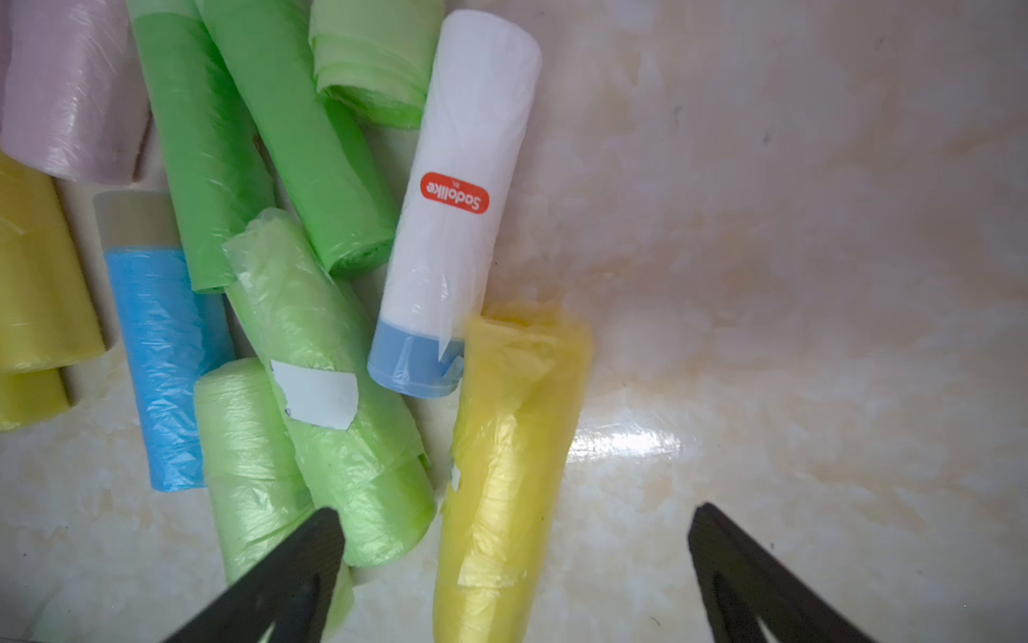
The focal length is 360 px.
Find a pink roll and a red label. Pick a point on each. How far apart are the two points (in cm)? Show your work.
Pink roll: pixel (101, 105), depth ≈ 18.5 cm
Red label: pixel (447, 191), depth ≈ 14.5 cm
Difference across the image ≈ 19.3 cm
Depth difference = 18.5 - 14.5 = 4.0 cm
Total distance = √(difference across the image² + depth difference²) = √(19.3² + 4.0²) = 19.7 cm
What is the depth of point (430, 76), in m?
0.153
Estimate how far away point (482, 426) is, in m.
0.149
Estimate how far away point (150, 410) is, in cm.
18.7
